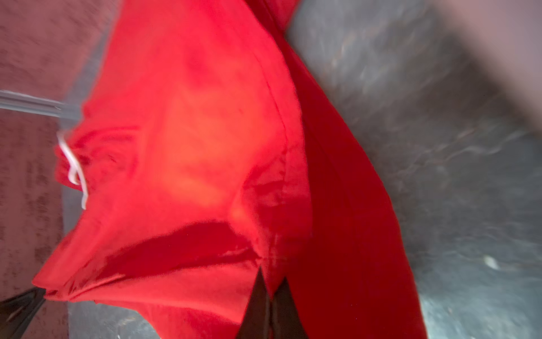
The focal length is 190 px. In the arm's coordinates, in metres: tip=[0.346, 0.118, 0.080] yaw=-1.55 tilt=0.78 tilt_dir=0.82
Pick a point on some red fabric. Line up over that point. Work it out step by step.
Red fabric: pixel (190, 145)
Going straight down, the gripper lands at: (314, 238)
Gap right in the image ≈ -0.120 m
Gap up in the image ≈ 0.076 m
Image right, in the arm's axes = (cos(yaw), sin(yaw)) = (cos(-1.55), sin(-1.55)) = (0.021, -1.000)
Image up, in the arm's axes = (-sin(yaw), cos(yaw)) = (1.000, 0.021)
Move = gap right × image right + gap up × image up = -0.120 × (0.021, -1.000) + 0.076 × (1.000, 0.021) = (0.073, 0.122) m
Goal = tip + move = (0.346, 0.118) + (0.073, 0.122) = (0.419, 0.240) m
Length of the move = √(0.073² + 0.122²) = 0.142 m
Lined up before moving (within 0.02 m)? 0.142 ≥ 0.02, so no
